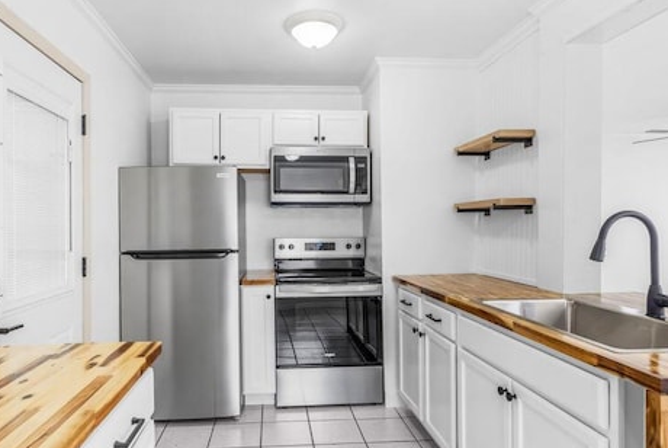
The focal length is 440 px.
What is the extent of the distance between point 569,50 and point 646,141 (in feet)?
2.22

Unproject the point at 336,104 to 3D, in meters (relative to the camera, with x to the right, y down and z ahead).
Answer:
(0.01, -1.02, 3.78)

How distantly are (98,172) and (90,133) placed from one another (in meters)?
0.23

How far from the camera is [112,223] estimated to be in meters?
2.57

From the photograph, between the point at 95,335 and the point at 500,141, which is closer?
the point at 95,335

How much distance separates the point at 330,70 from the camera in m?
3.34

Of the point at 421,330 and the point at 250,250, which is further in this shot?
the point at 250,250

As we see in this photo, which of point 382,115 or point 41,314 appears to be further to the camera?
point 382,115

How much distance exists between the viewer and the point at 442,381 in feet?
7.46

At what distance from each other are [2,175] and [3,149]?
10cm

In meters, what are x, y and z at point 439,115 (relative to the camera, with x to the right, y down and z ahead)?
(0.75, -0.78, 3.26)

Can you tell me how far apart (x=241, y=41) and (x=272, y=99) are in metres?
0.93

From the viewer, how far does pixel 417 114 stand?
3223 millimetres

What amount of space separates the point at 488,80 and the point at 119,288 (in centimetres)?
286

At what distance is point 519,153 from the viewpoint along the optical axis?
282 centimetres

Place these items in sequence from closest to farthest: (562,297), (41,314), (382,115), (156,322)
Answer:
(41,314) → (562,297) → (156,322) → (382,115)

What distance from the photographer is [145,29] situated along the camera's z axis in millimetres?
2532

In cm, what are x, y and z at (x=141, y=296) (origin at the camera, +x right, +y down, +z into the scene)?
(-124, 46, 268)

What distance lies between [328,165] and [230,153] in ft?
2.47

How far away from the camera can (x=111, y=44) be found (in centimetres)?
256

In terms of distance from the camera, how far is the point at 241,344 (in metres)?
2.93

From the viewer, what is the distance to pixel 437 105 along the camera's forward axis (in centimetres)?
326

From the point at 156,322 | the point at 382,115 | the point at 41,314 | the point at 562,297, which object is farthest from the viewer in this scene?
the point at 382,115
